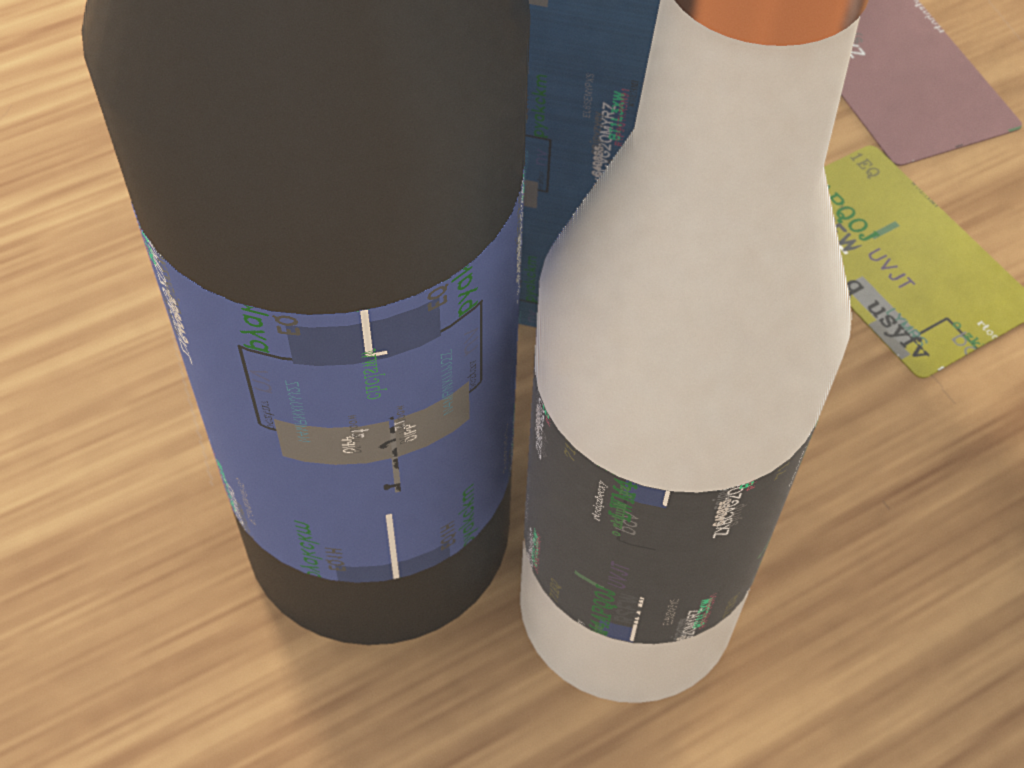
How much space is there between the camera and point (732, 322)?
0.222 meters

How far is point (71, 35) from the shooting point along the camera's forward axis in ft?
1.606

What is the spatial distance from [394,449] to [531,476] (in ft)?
0.123

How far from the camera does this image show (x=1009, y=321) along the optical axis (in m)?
0.423

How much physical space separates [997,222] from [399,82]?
0.308 meters

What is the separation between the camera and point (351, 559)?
31.4 cm

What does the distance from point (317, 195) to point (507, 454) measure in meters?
0.131

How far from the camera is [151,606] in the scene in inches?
14.28

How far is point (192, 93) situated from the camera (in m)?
0.199

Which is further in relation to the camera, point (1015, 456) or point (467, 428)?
point (1015, 456)

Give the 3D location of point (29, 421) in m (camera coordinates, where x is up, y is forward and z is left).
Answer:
(-0.011, 0.395, 0.145)

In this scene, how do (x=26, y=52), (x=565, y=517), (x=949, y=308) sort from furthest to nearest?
(x=26, y=52) > (x=949, y=308) > (x=565, y=517)

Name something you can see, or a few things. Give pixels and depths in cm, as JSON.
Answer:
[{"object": "card", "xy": [915, 267], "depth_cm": 43.4}]

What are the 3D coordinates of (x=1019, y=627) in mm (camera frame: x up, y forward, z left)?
(-68, 364, -141)

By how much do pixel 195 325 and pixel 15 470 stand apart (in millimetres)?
164

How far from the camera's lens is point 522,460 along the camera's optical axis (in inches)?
15.40

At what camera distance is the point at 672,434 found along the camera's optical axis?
0.238 m

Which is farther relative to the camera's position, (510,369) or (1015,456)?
(1015,456)
